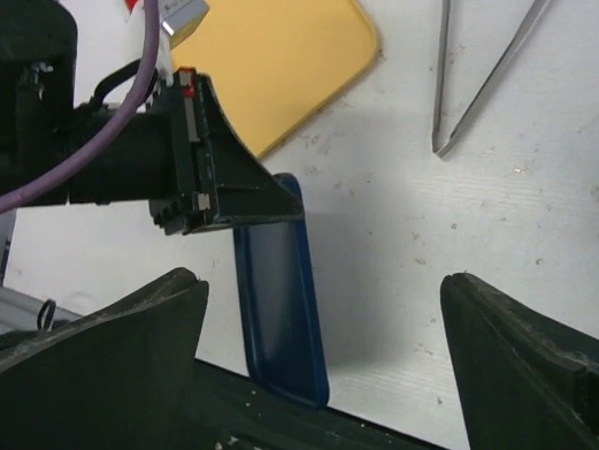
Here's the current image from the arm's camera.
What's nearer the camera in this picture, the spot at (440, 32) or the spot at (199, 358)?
the spot at (440, 32)
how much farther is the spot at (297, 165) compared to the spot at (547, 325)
43.6cm
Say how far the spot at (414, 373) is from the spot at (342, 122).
25.4cm
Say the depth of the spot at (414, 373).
45.4cm
